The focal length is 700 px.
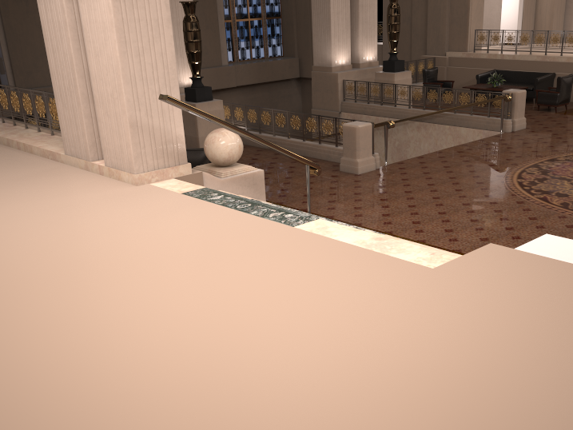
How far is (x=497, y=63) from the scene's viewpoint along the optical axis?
20231mm

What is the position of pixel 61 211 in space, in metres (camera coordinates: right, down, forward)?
(-2.24, -0.02, 7.23)

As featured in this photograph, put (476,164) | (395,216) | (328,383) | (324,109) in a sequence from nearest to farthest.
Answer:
(328,383)
(395,216)
(476,164)
(324,109)

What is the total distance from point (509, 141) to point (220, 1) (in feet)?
43.1

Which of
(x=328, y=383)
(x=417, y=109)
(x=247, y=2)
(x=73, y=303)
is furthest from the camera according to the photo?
(x=247, y=2)

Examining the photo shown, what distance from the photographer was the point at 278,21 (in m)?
26.7

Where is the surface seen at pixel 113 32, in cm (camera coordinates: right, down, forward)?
(-177, -186, 766)

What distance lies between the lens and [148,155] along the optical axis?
8.13m

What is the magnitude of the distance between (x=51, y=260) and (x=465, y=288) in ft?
10.8

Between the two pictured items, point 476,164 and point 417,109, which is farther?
point 417,109

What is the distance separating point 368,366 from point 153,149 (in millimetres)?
4980

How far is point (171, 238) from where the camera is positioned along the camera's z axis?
623 centimetres

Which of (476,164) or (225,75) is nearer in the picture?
(476,164)

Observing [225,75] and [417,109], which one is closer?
[417,109]

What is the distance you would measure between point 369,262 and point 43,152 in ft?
19.6

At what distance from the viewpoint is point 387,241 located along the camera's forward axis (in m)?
5.86

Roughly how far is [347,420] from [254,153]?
36.7ft

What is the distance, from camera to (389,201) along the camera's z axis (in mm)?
10551

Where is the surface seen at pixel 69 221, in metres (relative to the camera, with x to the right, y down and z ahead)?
(-2.06, 0.07, 6.87)

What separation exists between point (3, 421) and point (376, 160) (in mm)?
9669

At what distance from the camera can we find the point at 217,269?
544 cm

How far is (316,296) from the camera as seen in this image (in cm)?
483

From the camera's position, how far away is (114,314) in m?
4.72
